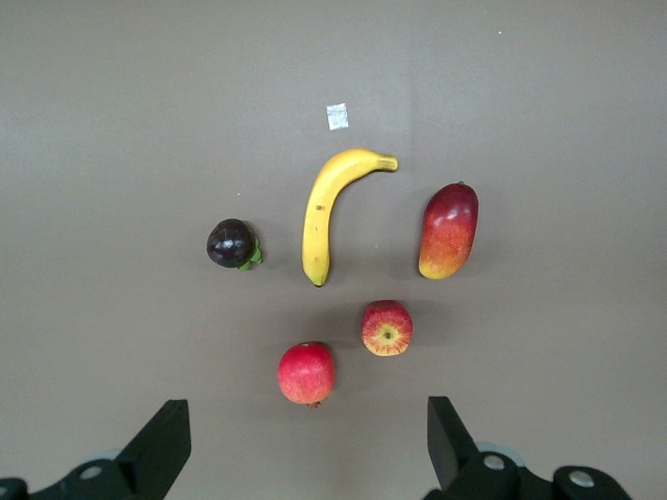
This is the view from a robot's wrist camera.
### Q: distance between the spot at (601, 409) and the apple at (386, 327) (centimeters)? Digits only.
34.1

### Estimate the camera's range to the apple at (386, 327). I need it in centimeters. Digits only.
49.6

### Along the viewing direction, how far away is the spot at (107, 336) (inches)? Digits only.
23.2

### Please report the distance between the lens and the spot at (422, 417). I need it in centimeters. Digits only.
57.9

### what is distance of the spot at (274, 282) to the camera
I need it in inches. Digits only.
21.9

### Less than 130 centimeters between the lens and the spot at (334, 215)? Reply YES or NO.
YES

